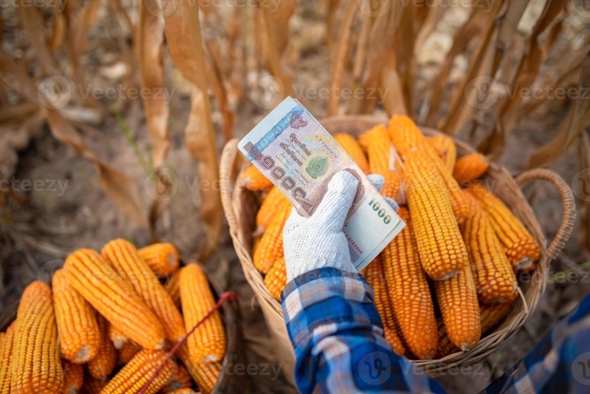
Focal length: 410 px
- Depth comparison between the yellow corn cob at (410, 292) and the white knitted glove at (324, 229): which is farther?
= yellow corn cob
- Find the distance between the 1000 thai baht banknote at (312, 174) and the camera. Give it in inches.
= 15.9
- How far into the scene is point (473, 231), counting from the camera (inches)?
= 19.6
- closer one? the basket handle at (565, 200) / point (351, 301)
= point (351, 301)
